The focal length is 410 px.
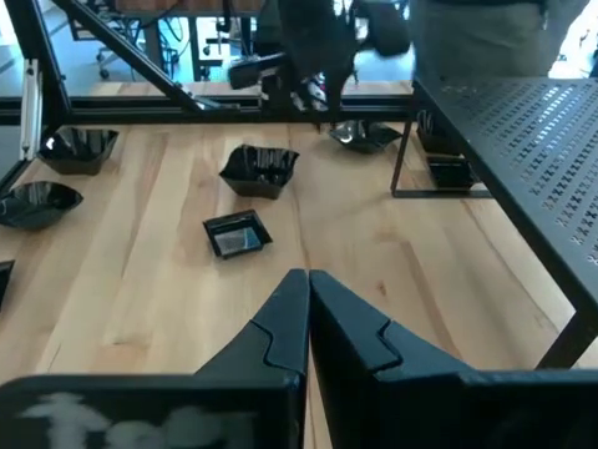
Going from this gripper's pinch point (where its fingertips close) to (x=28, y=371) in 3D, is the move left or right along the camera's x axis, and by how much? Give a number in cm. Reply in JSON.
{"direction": "left", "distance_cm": 22.5}

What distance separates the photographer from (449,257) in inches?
17.59

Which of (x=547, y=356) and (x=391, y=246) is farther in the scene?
(x=391, y=246)

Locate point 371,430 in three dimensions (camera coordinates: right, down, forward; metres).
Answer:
(0.011, 0.031, 0.061)

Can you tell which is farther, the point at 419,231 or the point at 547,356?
the point at 419,231

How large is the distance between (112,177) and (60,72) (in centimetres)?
23.6

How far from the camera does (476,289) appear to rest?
16.21 inches

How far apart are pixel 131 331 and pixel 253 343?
1.078 feet

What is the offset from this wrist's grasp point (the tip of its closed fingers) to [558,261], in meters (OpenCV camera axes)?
(0.137, 0.002, 0.118)

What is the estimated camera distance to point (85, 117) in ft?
2.146

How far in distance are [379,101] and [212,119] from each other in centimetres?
29.3

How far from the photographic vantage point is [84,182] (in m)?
0.524

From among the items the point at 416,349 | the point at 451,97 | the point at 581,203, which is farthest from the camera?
the point at 451,97

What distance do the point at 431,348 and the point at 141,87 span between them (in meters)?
0.809

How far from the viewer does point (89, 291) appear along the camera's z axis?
0.384 meters

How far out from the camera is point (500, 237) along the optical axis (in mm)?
475

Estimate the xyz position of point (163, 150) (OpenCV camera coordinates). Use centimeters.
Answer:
(-20.3, -11.1, 60.0)

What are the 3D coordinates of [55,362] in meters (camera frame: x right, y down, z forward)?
(-0.202, 0.114, 0.325)

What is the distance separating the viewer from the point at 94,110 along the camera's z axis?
26.27 inches

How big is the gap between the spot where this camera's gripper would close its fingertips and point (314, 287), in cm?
1.8

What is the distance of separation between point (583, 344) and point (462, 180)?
1.208 feet

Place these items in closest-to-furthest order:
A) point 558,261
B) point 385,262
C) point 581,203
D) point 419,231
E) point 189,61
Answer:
point 558,261 < point 581,203 < point 385,262 < point 419,231 < point 189,61

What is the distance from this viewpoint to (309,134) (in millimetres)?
657

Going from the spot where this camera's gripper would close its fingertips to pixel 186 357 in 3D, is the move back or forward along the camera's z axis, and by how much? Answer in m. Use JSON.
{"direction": "forward", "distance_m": 0.227}

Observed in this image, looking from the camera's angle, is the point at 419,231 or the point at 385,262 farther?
the point at 419,231

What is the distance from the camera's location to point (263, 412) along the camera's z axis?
0.034 meters

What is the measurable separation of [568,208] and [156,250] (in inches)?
14.49
